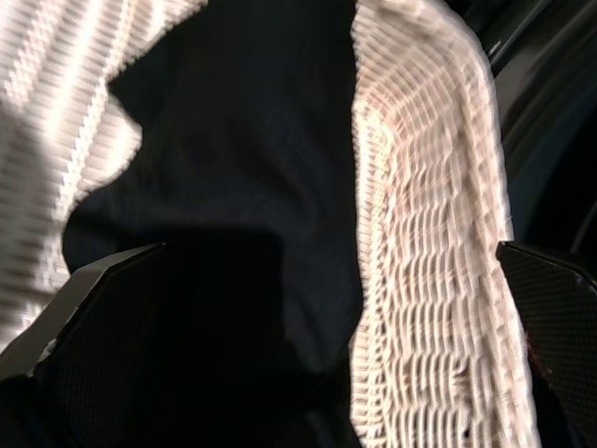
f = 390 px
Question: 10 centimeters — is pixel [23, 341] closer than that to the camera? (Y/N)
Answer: Y

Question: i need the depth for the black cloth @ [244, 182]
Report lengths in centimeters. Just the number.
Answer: 11.5

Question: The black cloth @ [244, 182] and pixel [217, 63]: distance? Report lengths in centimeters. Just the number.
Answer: 4.6

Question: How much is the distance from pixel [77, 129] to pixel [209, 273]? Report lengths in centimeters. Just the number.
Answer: 9.5

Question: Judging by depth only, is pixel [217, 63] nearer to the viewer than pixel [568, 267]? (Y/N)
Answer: N

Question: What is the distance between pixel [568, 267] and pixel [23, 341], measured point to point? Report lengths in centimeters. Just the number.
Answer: 10.2

